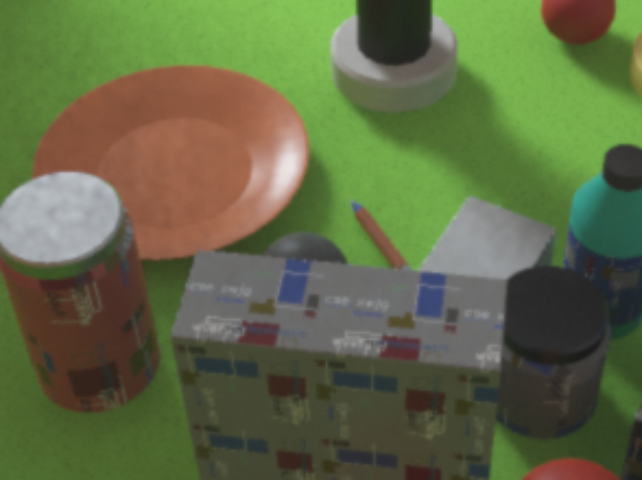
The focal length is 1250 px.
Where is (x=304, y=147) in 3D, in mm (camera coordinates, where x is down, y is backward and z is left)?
(-73, -980, 13)

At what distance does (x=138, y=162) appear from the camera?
3.290ft

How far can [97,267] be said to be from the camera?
0.75 meters

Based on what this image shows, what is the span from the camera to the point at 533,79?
1056 millimetres

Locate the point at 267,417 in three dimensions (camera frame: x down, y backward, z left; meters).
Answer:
(0.094, -0.670, 0.028)

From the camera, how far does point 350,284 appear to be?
64.6 centimetres

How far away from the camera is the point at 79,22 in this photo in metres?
1.13

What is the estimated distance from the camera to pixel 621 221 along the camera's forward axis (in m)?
0.79

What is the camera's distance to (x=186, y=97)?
104.2 centimetres

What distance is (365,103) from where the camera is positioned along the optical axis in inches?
40.61

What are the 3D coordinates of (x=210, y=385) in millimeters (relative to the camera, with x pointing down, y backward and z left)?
(75, -656, 57)

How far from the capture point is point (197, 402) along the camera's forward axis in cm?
67.0
